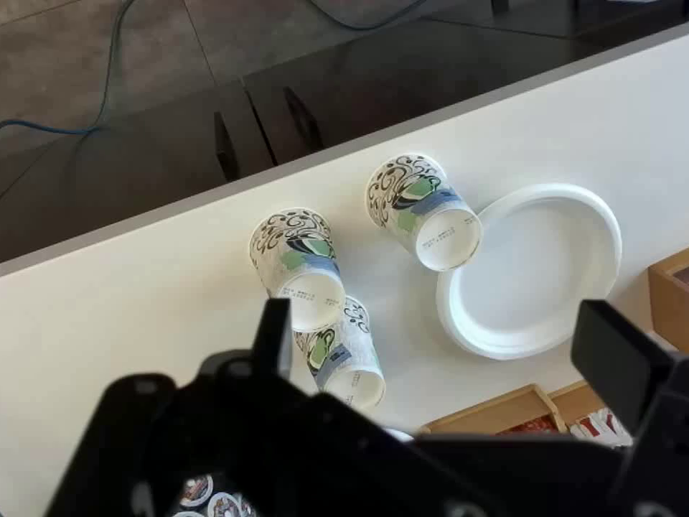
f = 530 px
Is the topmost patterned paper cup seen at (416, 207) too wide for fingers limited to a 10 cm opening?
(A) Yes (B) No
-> B
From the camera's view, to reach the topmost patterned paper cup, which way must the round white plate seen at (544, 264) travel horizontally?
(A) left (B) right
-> A
